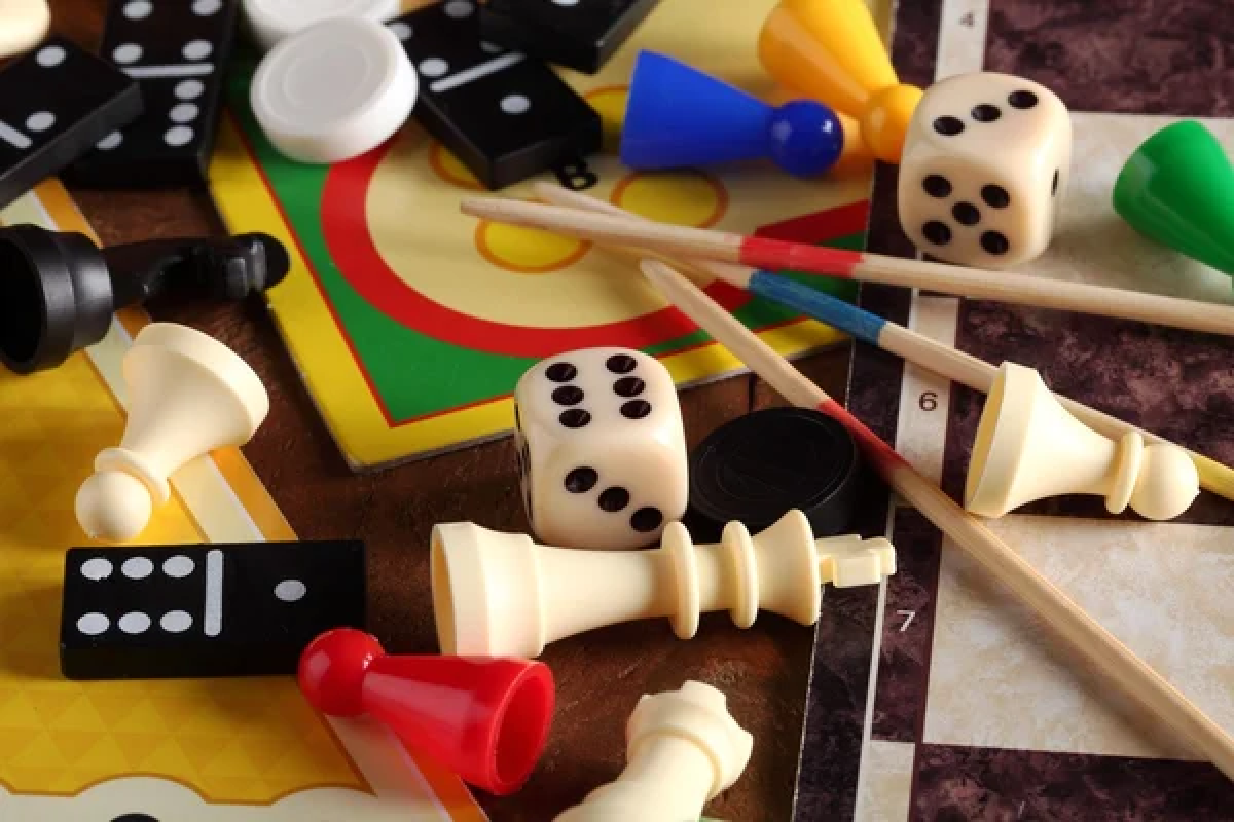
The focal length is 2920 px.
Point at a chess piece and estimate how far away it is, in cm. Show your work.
Location: (632, 580)
Endpoints: (434, 596), (891, 564)
Span in the image = √((891 - 434)² + (596 - 564)²) = 458 px
True span ≈ 4.2 cm
Distance = focal length × true span / span in the image = 2920 × 4.2 / 458 = 26.8 cm
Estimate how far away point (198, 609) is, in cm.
27.0
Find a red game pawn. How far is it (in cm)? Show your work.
Location: (439, 703)
Endpoints: (301, 658), (548, 736)
Span in the image = √((548 - 301)² + (736 - 658)²) = 259 px
True span ≈ 2.3 cm
Distance = focal length × true span / span in the image = 2920 × 2.3 / 259 = 25.9 cm
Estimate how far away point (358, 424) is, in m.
0.29
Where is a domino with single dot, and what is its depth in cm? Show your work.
Location: (204, 607)
Endpoints: (60, 623), (365, 586)
Span in the image = √((365 - 60)² + (623 - 586)²) = 307 px
True span ≈ 2.8 cm
Distance = focal length × true span / span in the image = 2920 × 2.8 / 307 = 26.6 cm
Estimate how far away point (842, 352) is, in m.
0.30
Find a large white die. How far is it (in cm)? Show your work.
Location: (601, 449)
Endpoints: (589, 350), (613, 549)
Span in the image = √((613 - 589)² + (549 - 350)²) = 200 px
True span ≈ 1.9 cm
Distance = focal length × true span / span in the image = 2920 × 1.9 / 200 = 27.7 cm
